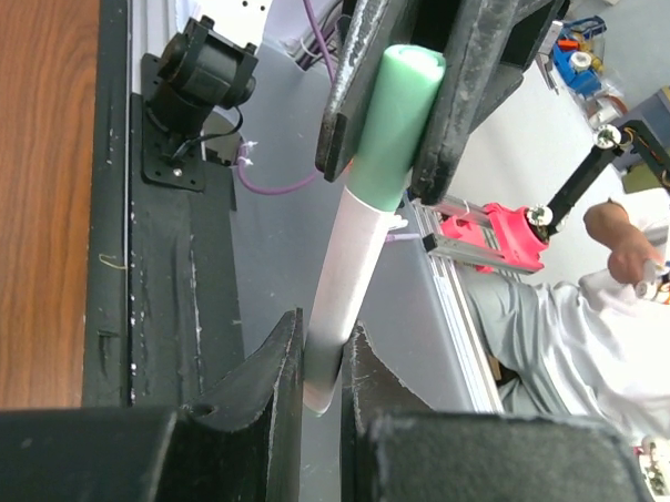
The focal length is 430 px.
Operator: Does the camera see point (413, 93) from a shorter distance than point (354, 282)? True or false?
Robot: True.
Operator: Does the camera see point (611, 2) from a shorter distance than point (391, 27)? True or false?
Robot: False.
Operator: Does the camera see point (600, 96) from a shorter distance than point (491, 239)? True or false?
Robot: False.
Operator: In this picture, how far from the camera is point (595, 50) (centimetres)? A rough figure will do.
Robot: 240
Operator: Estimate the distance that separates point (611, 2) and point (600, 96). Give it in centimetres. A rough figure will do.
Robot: 56
